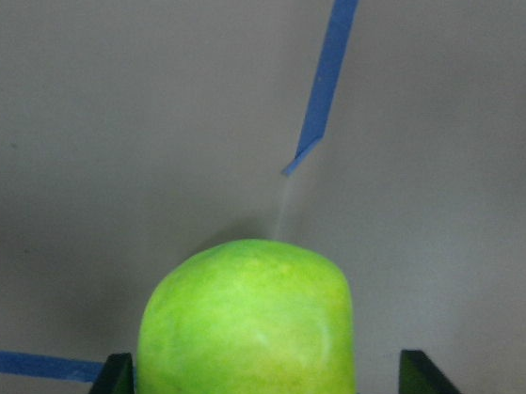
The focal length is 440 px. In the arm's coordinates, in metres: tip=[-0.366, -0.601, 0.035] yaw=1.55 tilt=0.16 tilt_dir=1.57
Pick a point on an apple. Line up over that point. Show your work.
Apple: pixel (244, 348)
Spot straight below the gripper: (263, 361)
Error right in the picture ≈ -0.009 m
Error up in the picture ≈ 0.013 m
Picture right, in the arm's axes = (cos(yaw), sin(yaw)) = (cos(1.55), sin(1.55)) = (0.021, 1.000)
Picture up, in the arm's axes = (-sin(yaw), cos(yaw)) = (-1.000, 0.021)
Move = error right × picture right + error up × picture up = -0.009 × (0.021, 1.000) + 0.013 × (-1.000, 0.021) = (-0.013, -0.009) m
Goal = tip + move = (-0.366, -0.601) + (-0.013, -0.009) = (-0.379, -0.610) m
Length of the move = √((-0.013)² + (-0.009)²) = 0.016 m
Lined up before the move (within 0.02 m)? 0.016 < 0.02, so yes
